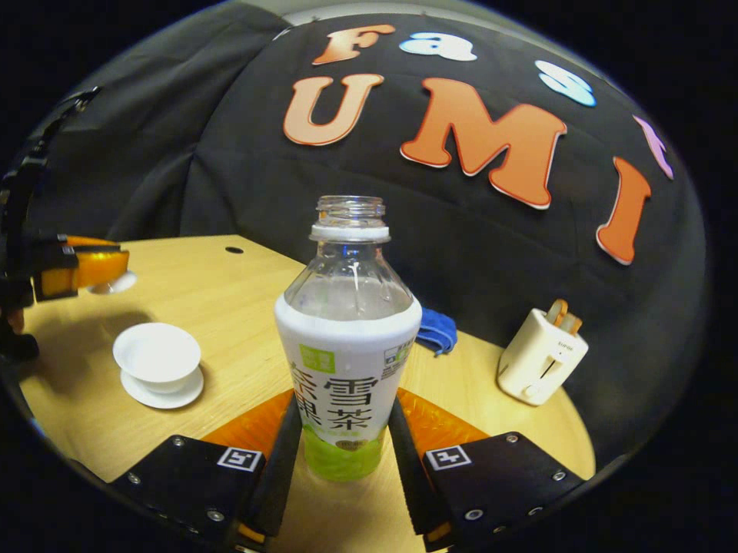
- camera-to-pixel x=202, y=277 distance: 440mm
- sensor-to-pixel x=437, y=441 distance: 80mm
- pixel x=324, y=243 distance from viewpoint: 86mm
- straight-line distance pixel x=474, y=326 to pixel x=202, y=443: 617mm
- pixel x=202, y=443 vs pixel x=474, y=326 nearer: pixel x=202, y=443
- sensor-to-pixel x=141, y=220 distance: 573mm
- lens-to-pixel x=243, y=258 distance: 607mm
